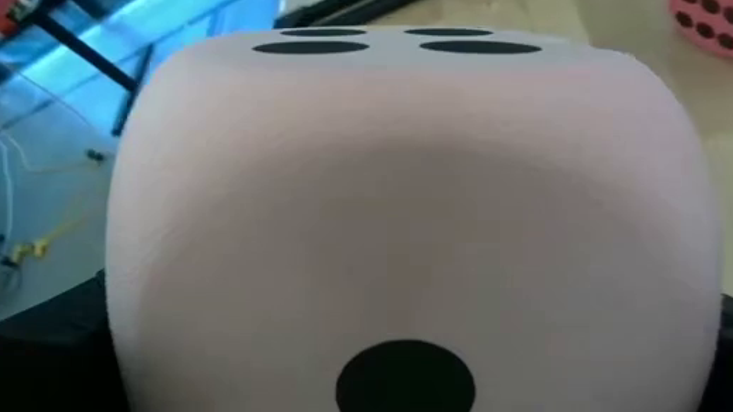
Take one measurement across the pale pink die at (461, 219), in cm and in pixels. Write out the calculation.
True size ≈ 7.7 cm
Edges: (108, 219), (716, 219)
Apparent size = 716 − 108 = 608 px
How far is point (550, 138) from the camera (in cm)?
5.2
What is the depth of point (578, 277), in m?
0.053
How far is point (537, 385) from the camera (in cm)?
5.5
